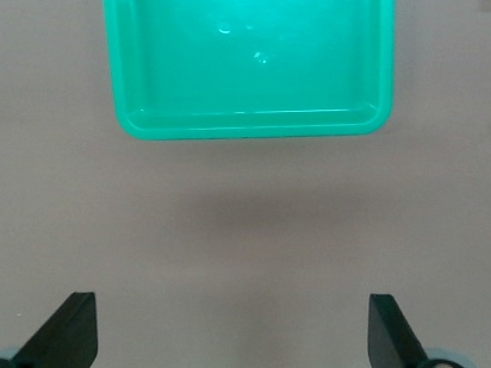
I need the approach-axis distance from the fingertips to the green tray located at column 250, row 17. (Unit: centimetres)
40.7 centimetres
